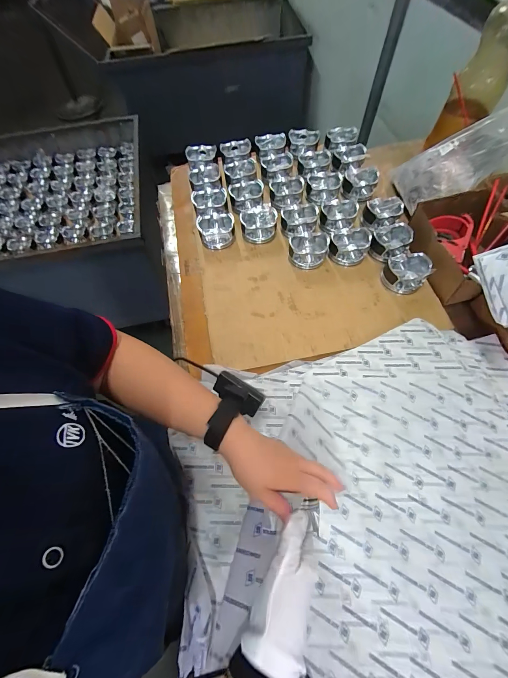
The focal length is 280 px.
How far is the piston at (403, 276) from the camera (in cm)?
56.3
